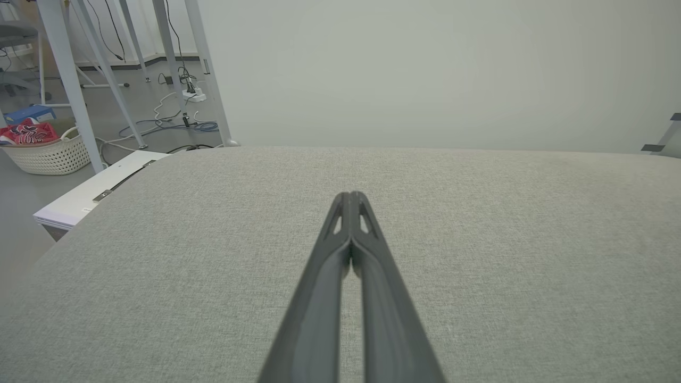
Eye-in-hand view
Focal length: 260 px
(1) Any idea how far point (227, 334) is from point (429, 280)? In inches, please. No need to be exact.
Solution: approx. 7 in
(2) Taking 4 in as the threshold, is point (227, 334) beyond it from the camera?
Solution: yes
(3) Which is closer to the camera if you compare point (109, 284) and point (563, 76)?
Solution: point (109, 284)
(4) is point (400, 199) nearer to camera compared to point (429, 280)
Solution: no
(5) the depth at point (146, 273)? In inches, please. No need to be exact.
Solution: approx. 10 in
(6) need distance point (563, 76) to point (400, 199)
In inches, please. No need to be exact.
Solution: approx. 22 in
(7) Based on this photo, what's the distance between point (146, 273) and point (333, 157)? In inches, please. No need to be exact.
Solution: approx. 11 in
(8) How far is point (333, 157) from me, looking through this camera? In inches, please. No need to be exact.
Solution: approx. 17 in
